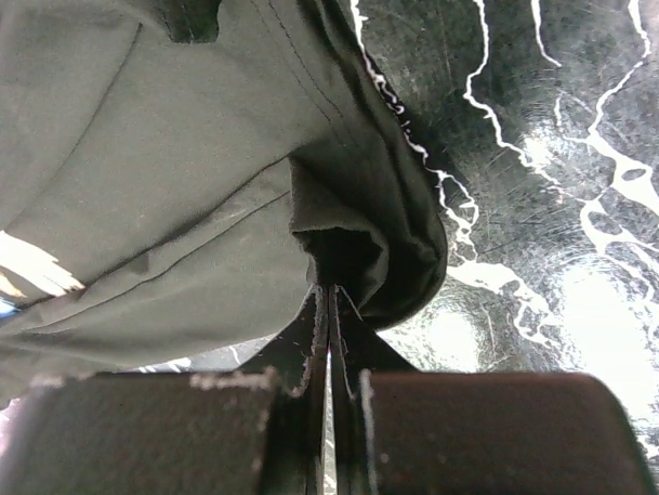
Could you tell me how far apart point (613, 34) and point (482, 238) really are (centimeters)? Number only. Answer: 7.8
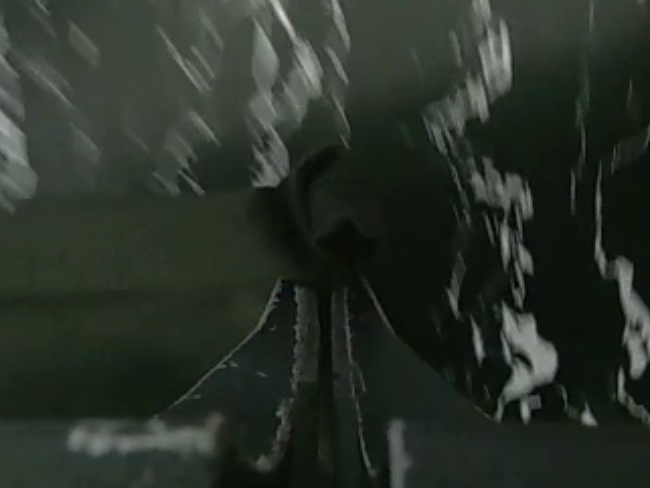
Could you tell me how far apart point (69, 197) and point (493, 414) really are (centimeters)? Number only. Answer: 29.2
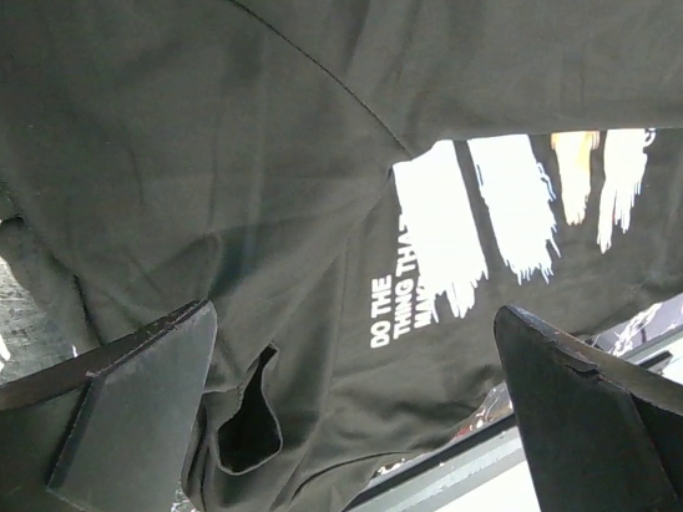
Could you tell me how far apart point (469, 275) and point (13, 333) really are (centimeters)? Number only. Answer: 25.1
